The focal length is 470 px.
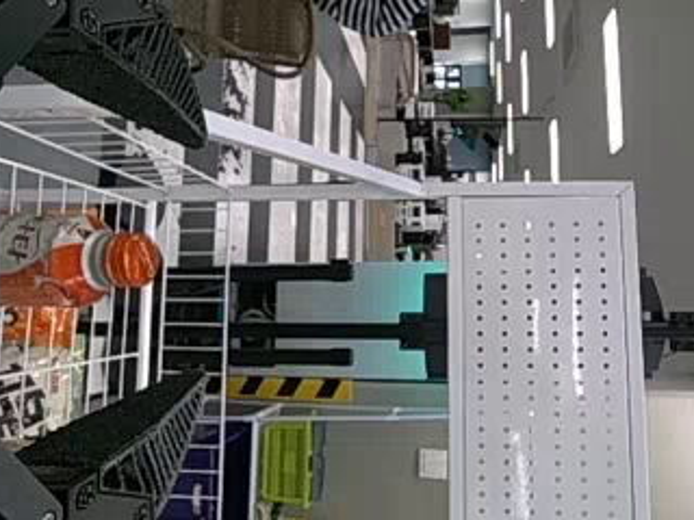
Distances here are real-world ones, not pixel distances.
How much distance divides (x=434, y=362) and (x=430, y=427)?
0.729 metres

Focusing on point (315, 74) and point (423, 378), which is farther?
point (315, 74)

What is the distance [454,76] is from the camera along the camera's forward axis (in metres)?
8.002

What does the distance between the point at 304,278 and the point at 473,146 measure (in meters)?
5.367

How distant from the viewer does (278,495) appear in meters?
1.802

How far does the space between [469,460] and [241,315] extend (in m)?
1.978

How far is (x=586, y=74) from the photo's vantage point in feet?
14.776

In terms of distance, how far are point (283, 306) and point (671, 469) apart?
1824mm

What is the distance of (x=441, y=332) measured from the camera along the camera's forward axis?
135.0 centimetres

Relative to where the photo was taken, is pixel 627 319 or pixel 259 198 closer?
pixel 627 319

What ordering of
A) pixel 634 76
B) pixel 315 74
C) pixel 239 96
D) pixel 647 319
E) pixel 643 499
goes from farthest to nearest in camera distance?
pixel 315 74 → pixel 634 76 → pixel 239 96 → pixel 647 319 → pixel 643 499

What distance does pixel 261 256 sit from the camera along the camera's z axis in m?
2.837

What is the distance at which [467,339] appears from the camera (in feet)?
1.558

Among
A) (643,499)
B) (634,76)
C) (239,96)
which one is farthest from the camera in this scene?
(634,76)

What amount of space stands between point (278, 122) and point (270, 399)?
203.9cm

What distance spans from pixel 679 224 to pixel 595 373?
2848mm

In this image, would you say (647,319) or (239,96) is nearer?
(647,319)

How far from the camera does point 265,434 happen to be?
1869 mm

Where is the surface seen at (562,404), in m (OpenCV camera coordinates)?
(0.216, 0.145, 0.451)

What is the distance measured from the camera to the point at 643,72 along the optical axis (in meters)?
3.304

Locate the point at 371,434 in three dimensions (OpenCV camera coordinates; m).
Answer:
(0.115, 0.779, 2.092)

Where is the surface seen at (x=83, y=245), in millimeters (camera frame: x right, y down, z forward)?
(-173, -9, 325)

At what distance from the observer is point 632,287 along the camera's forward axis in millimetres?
449
